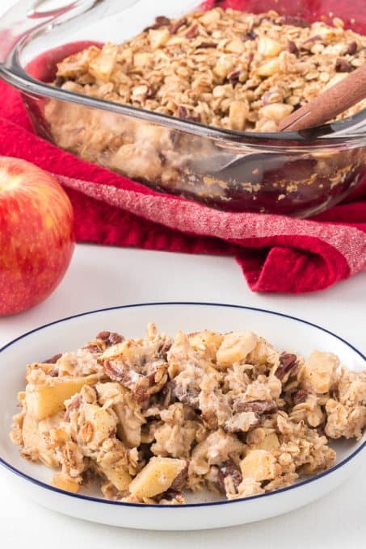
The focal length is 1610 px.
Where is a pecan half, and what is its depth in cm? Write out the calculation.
Location: (128, 379)
Edges: (105, 361), (148, 395)
Apparent span = sqrt((148 - 105)**2 + (395 - 361)**2) = 55 px
Real span ~ 2.2 cm
Distance from the camera = focal length * real span / apparent span = 1610 * 2.2 / 55 = 64.4 cm
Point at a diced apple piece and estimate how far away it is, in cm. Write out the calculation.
Location: (54, 395)
Edges: (27, 408), (96, 375)
Apparent span = sqrt((96 - 27)**2 + (408 - 375)**2) = 76 px
Real span ~ 3.1 cm
Distance from the camera = focal length * real span / apparent span = 1610 * 3.1 / 76 = 65.7 cm
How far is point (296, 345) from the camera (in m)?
0.724
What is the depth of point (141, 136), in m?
0.850
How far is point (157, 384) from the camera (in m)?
0.642
